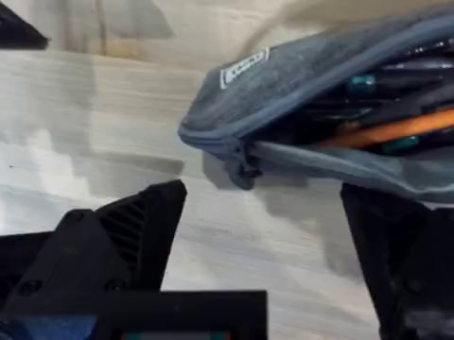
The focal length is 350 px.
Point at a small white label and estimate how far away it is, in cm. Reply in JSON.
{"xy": [229, 74], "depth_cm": 22.7}
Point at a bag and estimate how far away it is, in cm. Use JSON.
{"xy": [255, 90], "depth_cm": 19.2}
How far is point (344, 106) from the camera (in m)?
0.222
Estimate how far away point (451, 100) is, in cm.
20.5
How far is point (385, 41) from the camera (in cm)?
14.9
